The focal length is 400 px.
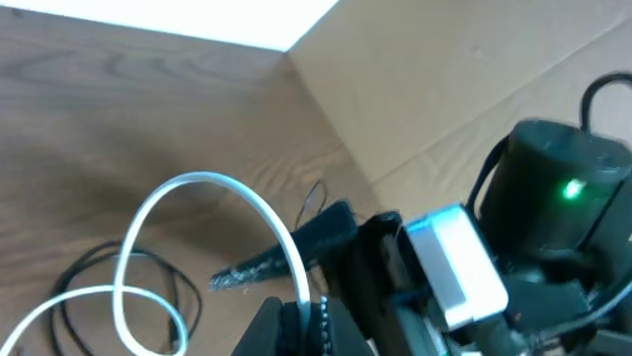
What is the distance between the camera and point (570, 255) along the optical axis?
0.22 m

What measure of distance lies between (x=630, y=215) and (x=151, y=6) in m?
0.66

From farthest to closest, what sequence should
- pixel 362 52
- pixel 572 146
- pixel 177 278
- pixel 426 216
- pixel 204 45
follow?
pixel 362 52
pixel 204 45
pixel 177 278
pixel 572 146
pixel 426 216

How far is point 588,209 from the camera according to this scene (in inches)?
8.03

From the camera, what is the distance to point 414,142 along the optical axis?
948mm

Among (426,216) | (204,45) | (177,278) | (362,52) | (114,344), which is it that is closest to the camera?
(426,216)

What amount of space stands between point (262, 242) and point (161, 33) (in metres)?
0.41

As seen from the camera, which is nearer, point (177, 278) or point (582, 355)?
point (582, 355)

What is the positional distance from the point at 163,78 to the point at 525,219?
0.58 m

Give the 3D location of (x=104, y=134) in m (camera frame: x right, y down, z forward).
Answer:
(-0.266, -0.055, 0.495)

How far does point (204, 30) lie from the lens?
0.76 m

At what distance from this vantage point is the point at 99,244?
417 millimetres

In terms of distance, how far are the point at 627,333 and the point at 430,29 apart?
797 mm

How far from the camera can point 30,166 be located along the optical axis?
404mm

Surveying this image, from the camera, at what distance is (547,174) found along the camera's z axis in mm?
198

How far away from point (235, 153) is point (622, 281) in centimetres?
55.8

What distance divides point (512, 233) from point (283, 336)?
0.18 m

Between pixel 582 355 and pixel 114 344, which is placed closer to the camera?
pixel 582 355

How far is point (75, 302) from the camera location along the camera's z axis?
14.63 inches

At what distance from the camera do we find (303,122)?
0.91m

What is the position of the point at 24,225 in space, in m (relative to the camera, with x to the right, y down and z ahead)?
(-0.279, 0.045, 0.372)

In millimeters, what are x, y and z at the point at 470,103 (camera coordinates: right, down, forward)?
(336, -163, 882)
